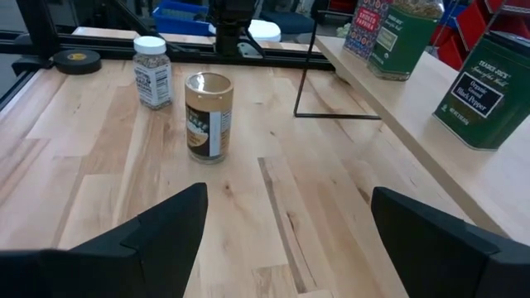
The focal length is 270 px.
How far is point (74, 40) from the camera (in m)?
0.57
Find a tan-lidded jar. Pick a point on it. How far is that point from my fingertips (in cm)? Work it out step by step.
Where the fingertips would meet: pixel (292, 196), depth ≈ 10.9 cm
Tan-lidded jar: pixel (209, 86), depth ≈ 33.7 cm
Forward = object depth − fingertip depth = 33.7 − 10.9 = 22.8 cm
Right of the fingertips ≈ -8.2 cm
Down from the fingertips ≈ -9.9 cm
Straight-line distance = √(forward² + right² + down²) = √(22.8² + (-8.2)² + (-9.9)²) = 26.2 cm
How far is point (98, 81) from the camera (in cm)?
49.8
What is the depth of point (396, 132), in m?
0.25
